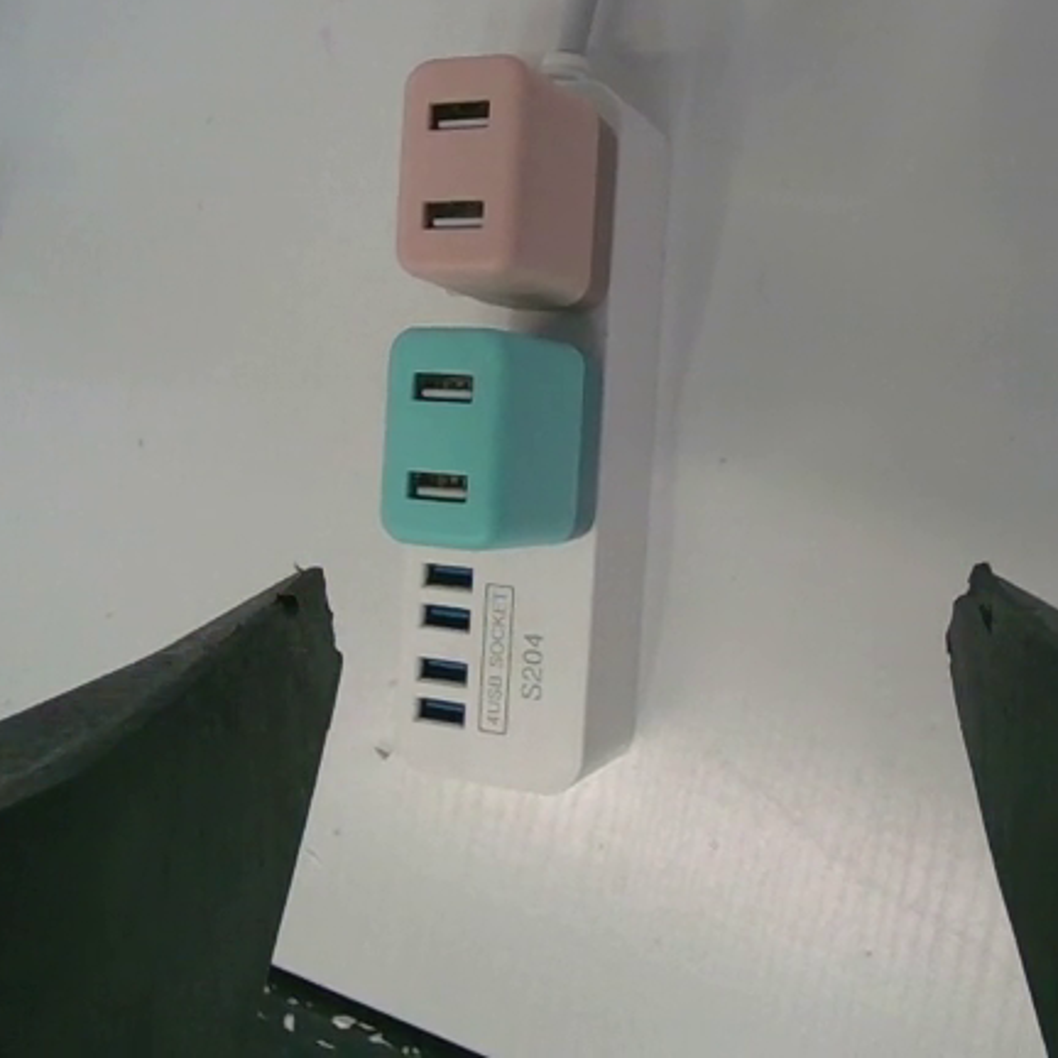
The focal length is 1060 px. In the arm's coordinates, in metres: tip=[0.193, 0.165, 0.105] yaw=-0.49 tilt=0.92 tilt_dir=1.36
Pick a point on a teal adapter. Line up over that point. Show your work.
Teal adapter: pixel (483, 476)
Going straight down, the gripper lands at: (796, 535)
Offset right in the image: about -0.040 m
Offset up in the image: about 0.015 m
Image right, in the arm's axes = (cos(yaw), sin(yaw)) = (cos(-0.49), sin(-0.49)) = (0.882, -0.471)
Image up, in the arm's axes = (-sin(yaw), cos(yaw)) = (0.471, 0.882)
Move = offset right * image right + offset up * image up = -0.040 * (0.882, -0.471) + 0.015 * (0.471, 0.882) = (-0.028, 0.032) m
Target = tip + move = (0.193, 0.165) + (-0.028, 0.032) = (0.165, 0.197) m
Length of the move = sqrt((-0.028)^2 + 0.032^2) = 0.043 m
Already lined up (within 0.02 m)? 0.043 >= 0.02, so no
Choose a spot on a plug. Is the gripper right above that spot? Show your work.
Plug: pixel (498, 219)
Going straight down, the gripper lands at: (796, 535)
Offset right in the image: about -0.038 m
Offset up in the image: about 0.060 m
Image right, in the arm's axes = (cos(yaw), sin(yaw)) = (cos(-0.49), sin(-0.49)) = (0.882, -0.471)
Image up, in the arm's axes = (-sin(yaw), cos(yaw)) = (0.471, 0.882)
Move = offset right * image right + offset up * image up = -0.038 * (0.882, -0.471) + 0.060 * (0.471, 0.882) = (-0.005, 0.071) m
Target = tip + move = (0.193, 0.165) + (-0.005, 0.071) = (0.188, 0.236) m
Length of the move = sqrt((-0.005)^2 + 0.071^2) = 0.071 m
Lined up (within 0.02 m)? 0.071 >= 0.02, so no
